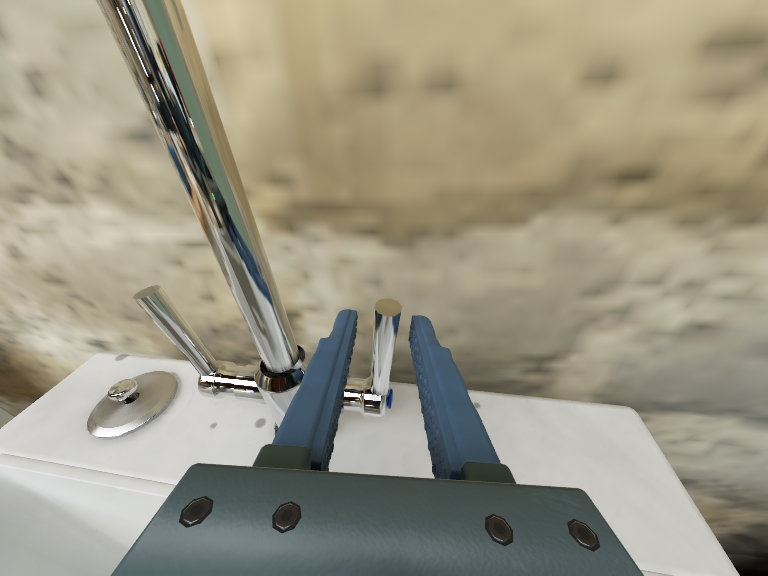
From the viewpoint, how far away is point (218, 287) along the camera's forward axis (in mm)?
292

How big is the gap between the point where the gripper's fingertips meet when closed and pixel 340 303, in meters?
0.122

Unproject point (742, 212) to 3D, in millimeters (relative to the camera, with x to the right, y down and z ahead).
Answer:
(238, -50, 180)

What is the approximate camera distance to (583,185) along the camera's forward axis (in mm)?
179

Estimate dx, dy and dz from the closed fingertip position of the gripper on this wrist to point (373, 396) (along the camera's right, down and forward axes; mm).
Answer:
(-7, 50, 16)

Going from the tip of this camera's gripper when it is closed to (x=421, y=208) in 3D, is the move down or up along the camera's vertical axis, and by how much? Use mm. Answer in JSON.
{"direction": "up", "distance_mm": 82}

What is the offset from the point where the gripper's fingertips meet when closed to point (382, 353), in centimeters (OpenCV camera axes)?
(-0.1, 1.5, -1.0)

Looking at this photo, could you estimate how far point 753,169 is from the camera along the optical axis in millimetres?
165

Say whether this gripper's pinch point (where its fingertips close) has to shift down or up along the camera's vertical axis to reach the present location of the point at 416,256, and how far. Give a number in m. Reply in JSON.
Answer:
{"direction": "up", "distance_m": 0.050}

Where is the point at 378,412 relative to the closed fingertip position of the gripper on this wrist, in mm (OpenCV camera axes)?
(-3, 61, 15)

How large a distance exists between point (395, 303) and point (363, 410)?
8.5cm

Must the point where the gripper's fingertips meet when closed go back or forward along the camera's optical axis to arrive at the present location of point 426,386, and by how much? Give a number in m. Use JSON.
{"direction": "back", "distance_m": 0.060}

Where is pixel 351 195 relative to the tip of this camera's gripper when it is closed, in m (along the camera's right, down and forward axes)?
(-0.024, -0.093, 0.039)

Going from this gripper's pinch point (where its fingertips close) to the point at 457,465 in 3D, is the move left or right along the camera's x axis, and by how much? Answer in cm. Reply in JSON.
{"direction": "right", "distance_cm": 1.9}

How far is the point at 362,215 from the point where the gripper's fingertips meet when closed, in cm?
9.5

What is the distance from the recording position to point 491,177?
0.182 meters

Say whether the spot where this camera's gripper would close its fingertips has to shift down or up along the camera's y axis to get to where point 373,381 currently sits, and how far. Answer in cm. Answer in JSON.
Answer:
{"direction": "down", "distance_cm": 3.8}

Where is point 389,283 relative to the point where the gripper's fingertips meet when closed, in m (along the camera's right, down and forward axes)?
(0.005, -0.027, 0.086)
